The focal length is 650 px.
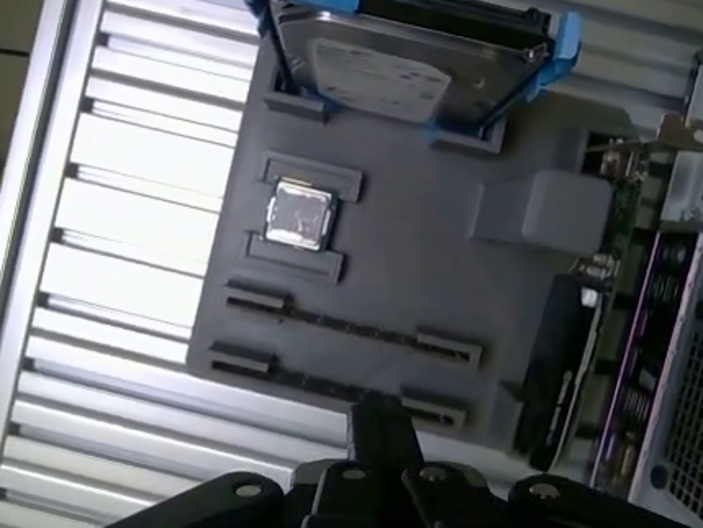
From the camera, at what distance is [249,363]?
35.0 cm

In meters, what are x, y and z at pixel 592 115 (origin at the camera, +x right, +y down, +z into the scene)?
(0.137, -0.085, 0.367)

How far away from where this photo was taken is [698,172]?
0.363 metres

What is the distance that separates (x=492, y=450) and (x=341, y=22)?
26.5cm

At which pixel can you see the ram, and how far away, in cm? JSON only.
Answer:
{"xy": [354, 327], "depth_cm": 37.1}

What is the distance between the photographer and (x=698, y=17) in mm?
368

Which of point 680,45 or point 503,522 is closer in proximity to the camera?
point 503,522

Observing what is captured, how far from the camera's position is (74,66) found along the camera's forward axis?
1.204 ft

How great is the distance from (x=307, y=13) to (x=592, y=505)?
7.09 inches

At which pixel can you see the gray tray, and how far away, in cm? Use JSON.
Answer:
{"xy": [384, 236], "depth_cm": 36.9}

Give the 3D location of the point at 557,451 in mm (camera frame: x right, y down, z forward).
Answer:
(96, 87, 308)

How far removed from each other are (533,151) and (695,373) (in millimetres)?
141

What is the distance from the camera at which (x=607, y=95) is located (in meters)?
0.371

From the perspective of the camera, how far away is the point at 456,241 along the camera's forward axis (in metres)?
0.369

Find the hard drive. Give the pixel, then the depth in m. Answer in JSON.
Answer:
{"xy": [405, 74], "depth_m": 0.264}

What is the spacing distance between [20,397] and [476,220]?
287mm

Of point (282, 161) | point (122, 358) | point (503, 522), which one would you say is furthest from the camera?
point (122, 358)

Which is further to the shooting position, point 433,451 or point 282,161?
point 433,451

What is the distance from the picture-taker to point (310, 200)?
356mm

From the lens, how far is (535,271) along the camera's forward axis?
371 millimetres
